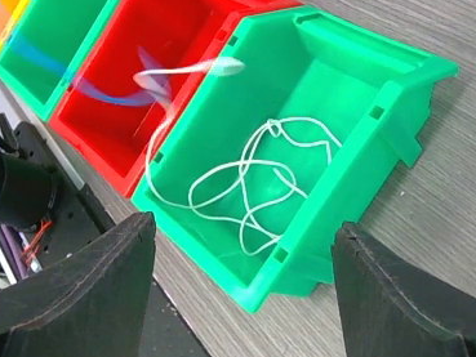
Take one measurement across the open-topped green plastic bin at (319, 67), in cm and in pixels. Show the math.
Real size ≈ 12.7 cm
Opposite edges: (199, 89), (370, 199)
Size in pixels = sqrt((370 - 199)^2 + (199 - 89)^2) = 203 px
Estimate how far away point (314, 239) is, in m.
0.275
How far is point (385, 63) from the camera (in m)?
0.298
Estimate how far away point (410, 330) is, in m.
0.078
